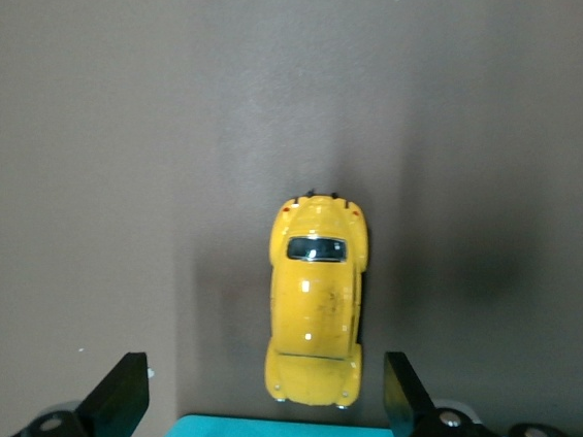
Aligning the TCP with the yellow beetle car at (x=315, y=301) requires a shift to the right.
